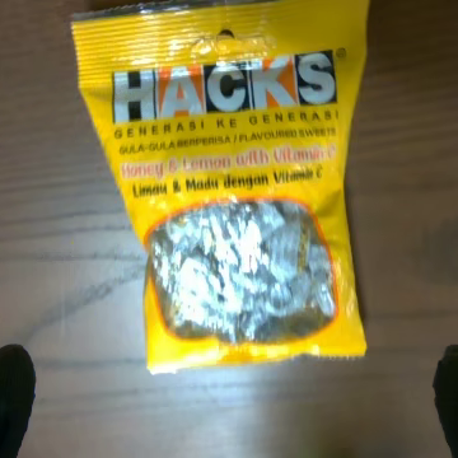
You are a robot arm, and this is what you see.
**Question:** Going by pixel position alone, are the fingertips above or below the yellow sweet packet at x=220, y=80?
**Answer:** Below.

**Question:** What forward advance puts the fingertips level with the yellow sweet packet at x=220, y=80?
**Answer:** 9.4 cm.

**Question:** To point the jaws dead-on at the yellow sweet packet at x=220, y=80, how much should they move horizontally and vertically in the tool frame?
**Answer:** Left by 0.5 cm and up by 5.7 cm.

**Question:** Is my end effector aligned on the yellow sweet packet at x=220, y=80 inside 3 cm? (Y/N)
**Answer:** N.

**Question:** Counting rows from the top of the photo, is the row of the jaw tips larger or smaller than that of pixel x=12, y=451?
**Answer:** Smaller.

